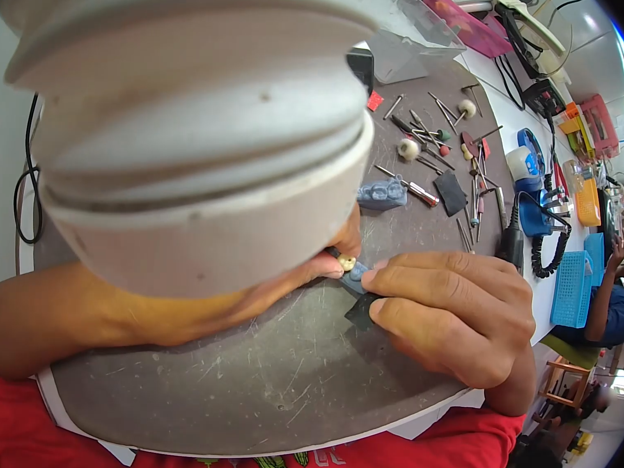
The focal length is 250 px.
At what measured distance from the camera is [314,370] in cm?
15.5

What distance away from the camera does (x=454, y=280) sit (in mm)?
97

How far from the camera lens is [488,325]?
88mm

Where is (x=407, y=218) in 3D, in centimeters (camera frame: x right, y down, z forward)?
(7.4, -1.2, 18.5)

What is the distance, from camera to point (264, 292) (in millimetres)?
115

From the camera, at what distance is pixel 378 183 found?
15.7 centimetres

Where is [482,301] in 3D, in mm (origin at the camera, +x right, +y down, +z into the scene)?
(77, 29, 91)

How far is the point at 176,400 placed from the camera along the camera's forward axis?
0.126 metres

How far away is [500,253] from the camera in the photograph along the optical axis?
0.205m

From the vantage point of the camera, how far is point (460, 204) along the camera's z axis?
0.200 metres

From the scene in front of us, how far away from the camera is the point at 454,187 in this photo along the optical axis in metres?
0.200

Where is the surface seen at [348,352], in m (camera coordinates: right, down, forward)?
(0.027, 0.083, 0.163)
